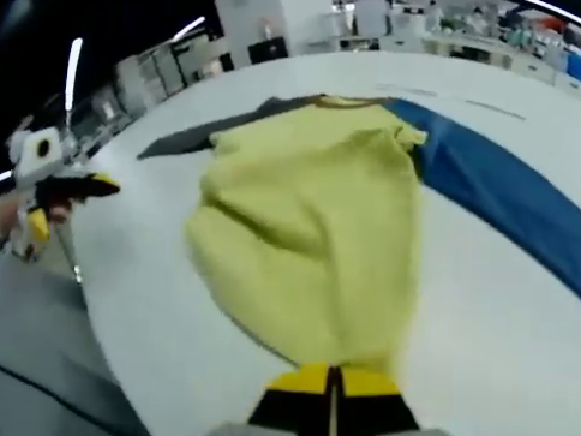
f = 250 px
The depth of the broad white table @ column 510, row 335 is 9.0 cm.
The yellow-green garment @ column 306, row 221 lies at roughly 18.3 cm from the camera.
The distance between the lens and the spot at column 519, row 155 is 19.8 cm.
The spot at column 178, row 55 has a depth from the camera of 446.0 cm.
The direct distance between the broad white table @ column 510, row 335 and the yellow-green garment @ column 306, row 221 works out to 15.8 cm.
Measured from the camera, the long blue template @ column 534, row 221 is 13.4 cm away.
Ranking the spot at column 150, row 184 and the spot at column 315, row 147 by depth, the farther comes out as the spot at column 150, row 184.
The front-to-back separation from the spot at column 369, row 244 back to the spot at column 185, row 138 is 33.4 cm.
